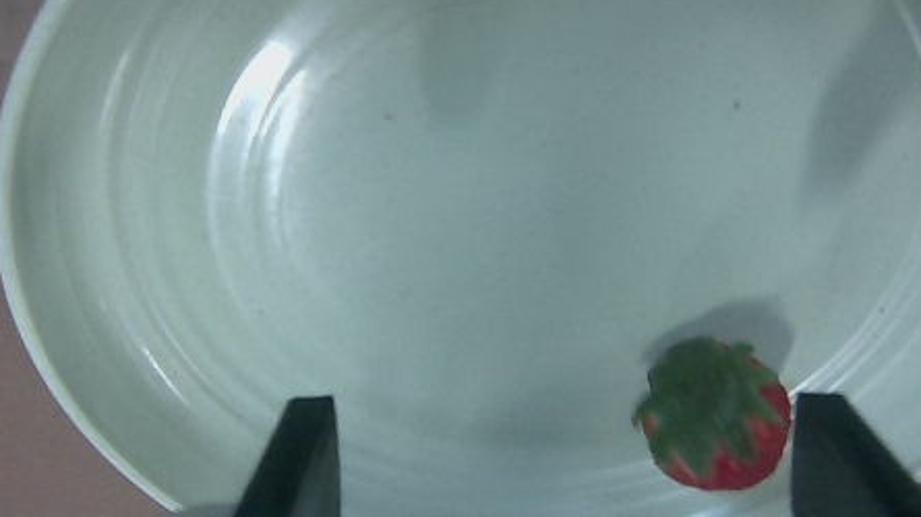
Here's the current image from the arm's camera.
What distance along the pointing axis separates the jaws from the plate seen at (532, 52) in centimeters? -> 2.3 cm
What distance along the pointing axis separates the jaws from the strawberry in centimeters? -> 4.0 cm
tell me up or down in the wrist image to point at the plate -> up
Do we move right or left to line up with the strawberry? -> right
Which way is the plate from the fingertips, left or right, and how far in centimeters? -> left by 0.6 cm
